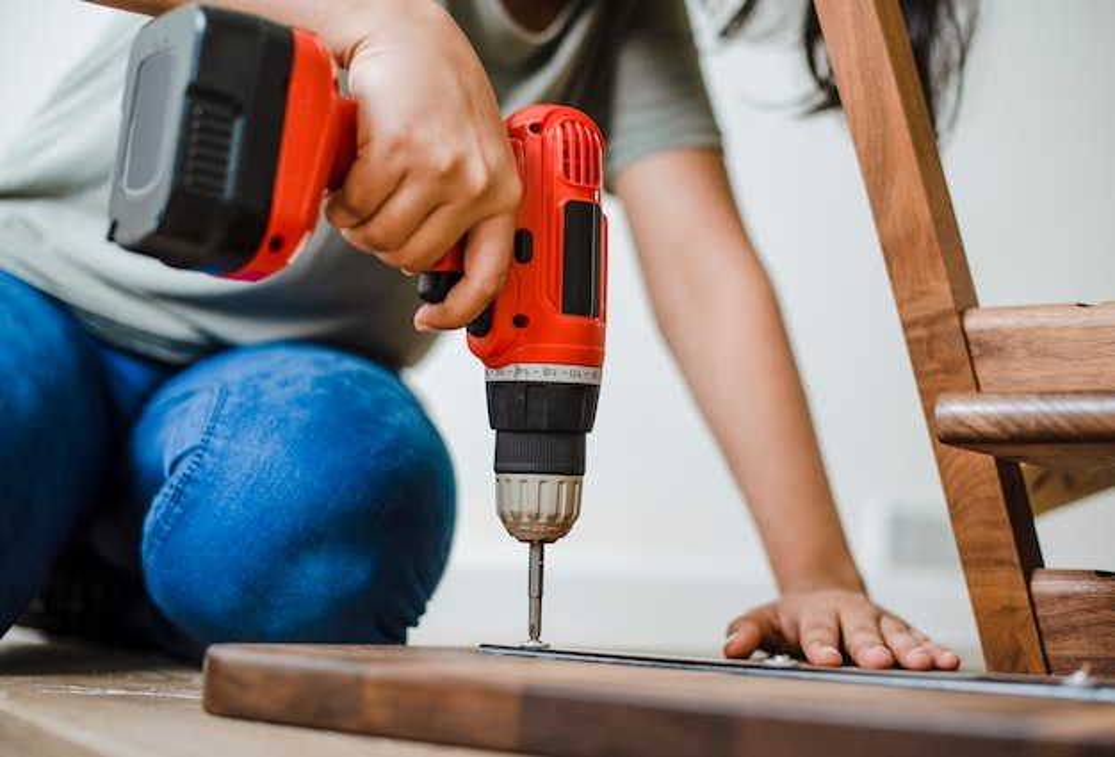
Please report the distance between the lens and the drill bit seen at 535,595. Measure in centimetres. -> Roughly 90.9 cm from the viewpoint.
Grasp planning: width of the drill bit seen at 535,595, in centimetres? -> About 0.6 cm.
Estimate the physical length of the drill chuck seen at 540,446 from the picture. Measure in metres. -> It measures roughly 0.083 m.
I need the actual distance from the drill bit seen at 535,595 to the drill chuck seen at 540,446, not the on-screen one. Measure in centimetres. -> 7.4 cm or so.
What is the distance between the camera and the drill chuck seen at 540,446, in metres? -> Maybe 0.894 m.
